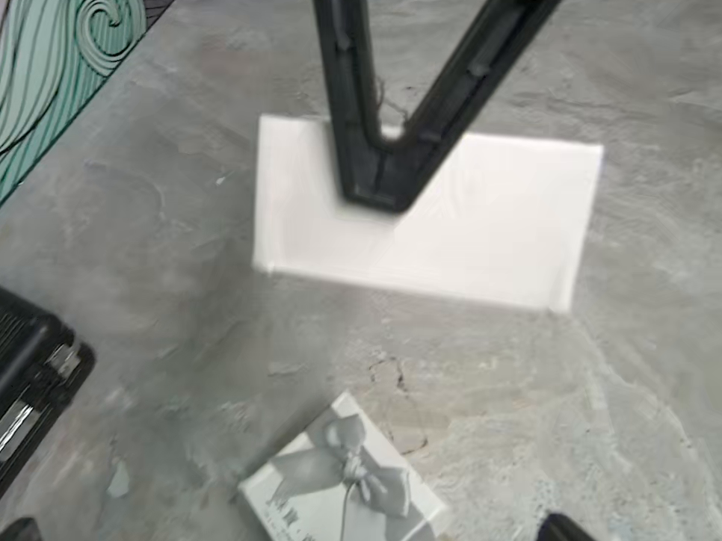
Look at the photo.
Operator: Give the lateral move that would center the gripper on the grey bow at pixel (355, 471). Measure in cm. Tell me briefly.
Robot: Around 3.2 cm to the right.
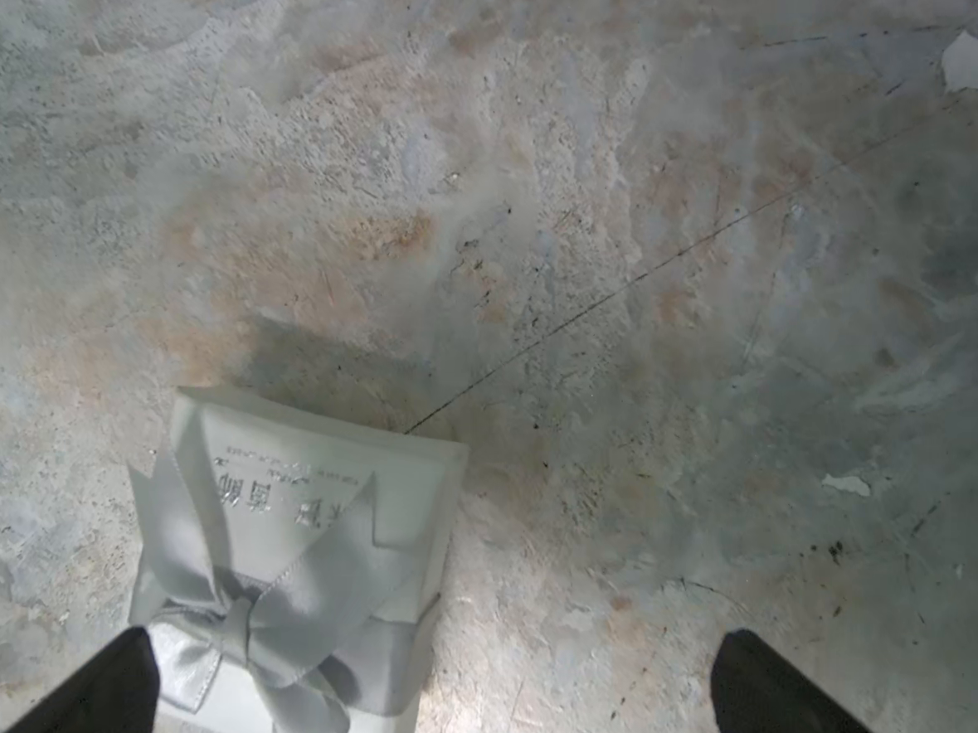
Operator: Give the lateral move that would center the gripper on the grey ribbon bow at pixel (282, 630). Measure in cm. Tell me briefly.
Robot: Around 3.4 cm to the left.
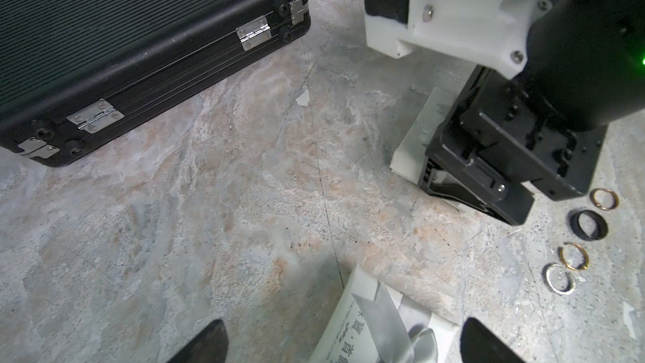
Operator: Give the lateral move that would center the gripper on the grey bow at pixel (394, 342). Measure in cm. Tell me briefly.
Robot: Around 3.0 cm to the right.
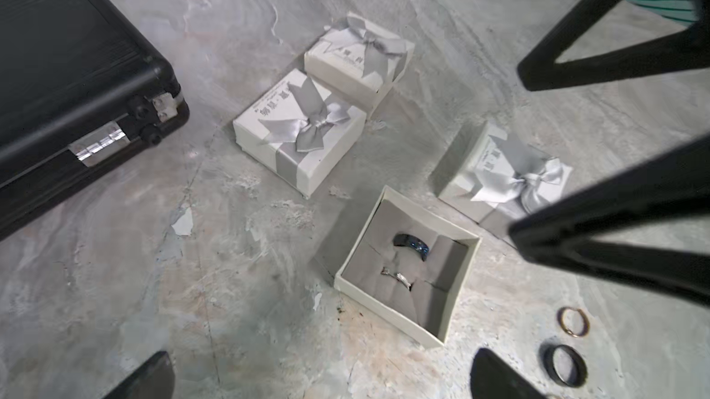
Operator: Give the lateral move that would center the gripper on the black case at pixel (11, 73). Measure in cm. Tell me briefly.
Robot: Around 20.9 cm to the left.
